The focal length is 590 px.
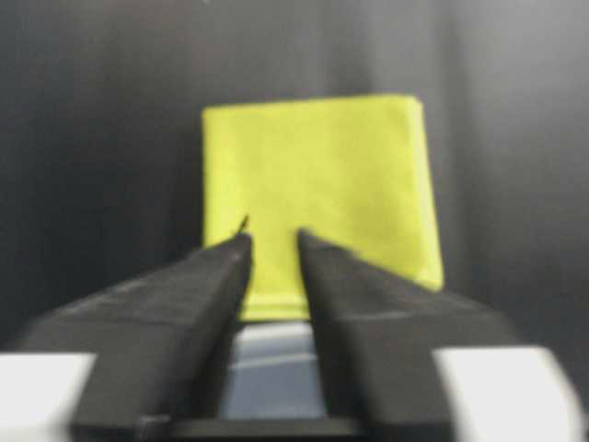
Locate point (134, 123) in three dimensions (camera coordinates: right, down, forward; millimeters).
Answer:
(-106, -66, 416)

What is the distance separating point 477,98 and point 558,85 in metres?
0.056

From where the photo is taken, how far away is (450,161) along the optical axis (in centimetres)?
39.4

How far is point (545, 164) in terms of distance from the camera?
15.26 inches

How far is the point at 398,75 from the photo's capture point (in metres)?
0.414

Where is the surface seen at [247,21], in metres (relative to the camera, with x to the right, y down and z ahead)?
(-0.027, -0.145, 0.433)

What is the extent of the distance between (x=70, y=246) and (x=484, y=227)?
274 millimetres

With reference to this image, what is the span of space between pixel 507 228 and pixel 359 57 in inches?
6.19

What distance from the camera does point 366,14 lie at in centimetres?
42.8

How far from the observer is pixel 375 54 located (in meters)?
0.419

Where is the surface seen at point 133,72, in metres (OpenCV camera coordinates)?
(-0.110, -0.106, 0.429)

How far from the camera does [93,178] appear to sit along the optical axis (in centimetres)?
40.6

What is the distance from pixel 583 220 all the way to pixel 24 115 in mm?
394

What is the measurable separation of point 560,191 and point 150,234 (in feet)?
0.888

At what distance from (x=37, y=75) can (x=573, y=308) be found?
1.333ft

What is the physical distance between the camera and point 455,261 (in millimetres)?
374

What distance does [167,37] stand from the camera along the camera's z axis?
0.435 meters

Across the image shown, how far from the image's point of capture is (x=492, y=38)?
0.417 metres
